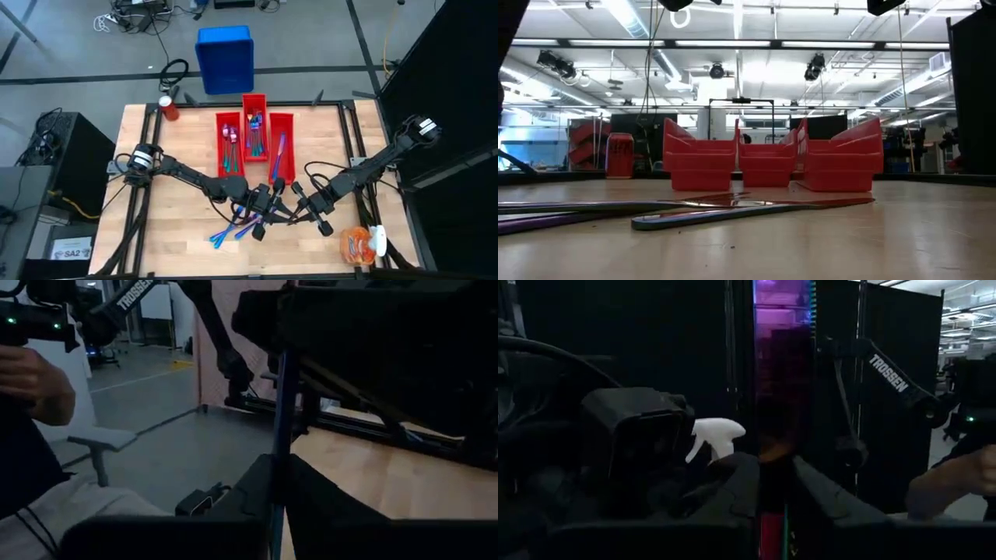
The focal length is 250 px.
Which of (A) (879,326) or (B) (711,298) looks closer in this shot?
(B) (711,298)

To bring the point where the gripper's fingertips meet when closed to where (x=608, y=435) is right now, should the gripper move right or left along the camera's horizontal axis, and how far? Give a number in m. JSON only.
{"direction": "left", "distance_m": 0.088}

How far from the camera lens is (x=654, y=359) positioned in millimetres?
1026

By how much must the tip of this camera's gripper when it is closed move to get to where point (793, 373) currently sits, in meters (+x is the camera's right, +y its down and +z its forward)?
(0.006, -0.036, -0.022)

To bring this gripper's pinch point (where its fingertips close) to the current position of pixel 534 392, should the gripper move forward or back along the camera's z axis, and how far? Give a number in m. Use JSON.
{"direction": "forward", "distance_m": 0.054}

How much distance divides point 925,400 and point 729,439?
1.485 feet

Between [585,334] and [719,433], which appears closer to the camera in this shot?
[719,433]

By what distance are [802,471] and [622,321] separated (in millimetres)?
1096

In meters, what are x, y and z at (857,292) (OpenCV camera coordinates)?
(0.637, -0.758, 1.461)

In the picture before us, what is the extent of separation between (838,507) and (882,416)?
6.202ft

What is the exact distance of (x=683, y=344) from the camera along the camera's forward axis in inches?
41.92

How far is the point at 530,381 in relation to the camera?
0.16 metres

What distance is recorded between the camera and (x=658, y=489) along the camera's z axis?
0.17m

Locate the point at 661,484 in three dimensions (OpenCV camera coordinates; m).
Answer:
(-0.058, 0.042, 0.169)

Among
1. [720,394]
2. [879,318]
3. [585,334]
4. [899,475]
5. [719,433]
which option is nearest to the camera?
[719,433]

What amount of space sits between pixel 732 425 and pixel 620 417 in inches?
9.48

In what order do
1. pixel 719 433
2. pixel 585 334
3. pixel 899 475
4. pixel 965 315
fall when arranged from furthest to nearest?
1. pixel 965 315
2. pixel 899 475
3. pixel 585 334
4. pixel 719 433

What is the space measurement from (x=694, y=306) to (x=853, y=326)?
0.95 meters

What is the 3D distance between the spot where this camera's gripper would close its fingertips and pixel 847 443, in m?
0.52

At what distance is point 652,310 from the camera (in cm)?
100.5

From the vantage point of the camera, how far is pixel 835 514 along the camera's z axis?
0.198 ft

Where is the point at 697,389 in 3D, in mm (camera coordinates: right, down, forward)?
(-226, -146, 1113)

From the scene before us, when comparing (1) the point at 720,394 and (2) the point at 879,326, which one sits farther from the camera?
(2) the point at 879,326

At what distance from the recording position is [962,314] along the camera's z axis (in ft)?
10.22

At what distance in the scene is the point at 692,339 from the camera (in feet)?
3.54

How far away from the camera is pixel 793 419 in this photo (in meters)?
0.09

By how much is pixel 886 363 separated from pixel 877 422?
1258mm
